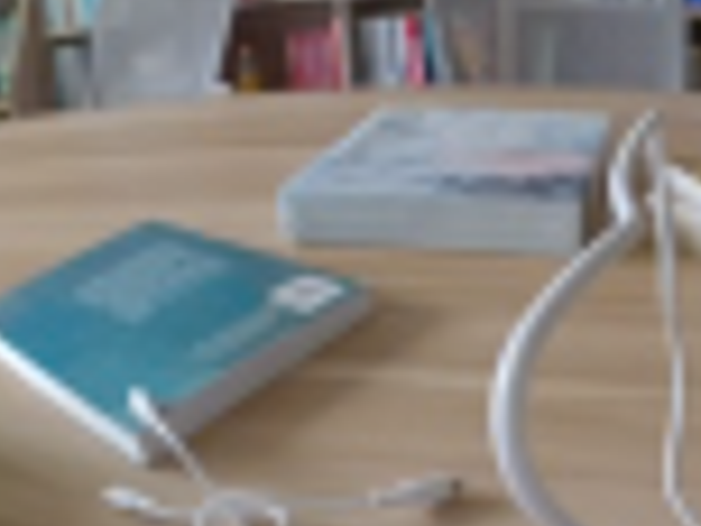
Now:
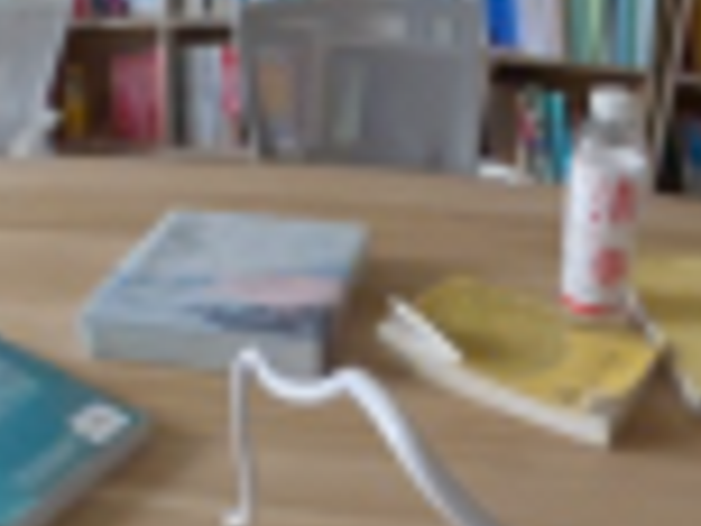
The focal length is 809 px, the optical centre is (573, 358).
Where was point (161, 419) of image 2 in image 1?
[383, 295]
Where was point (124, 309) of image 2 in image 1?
[335, 185]
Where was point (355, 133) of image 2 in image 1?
[557, 84]
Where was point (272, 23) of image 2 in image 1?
out of view
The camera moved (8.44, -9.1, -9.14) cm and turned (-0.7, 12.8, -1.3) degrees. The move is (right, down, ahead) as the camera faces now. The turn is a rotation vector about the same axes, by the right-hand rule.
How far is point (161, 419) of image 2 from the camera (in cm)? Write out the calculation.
Match in image 1: (383, 295)
Lens distortion: too large to triangulate
Estimated depth ≈ 53.1 cm
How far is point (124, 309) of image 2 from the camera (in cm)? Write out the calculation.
Match in image 1: (335, 185)
Lens distortion: too large to triangulate
Estimated depth ≈ 57.0 cm
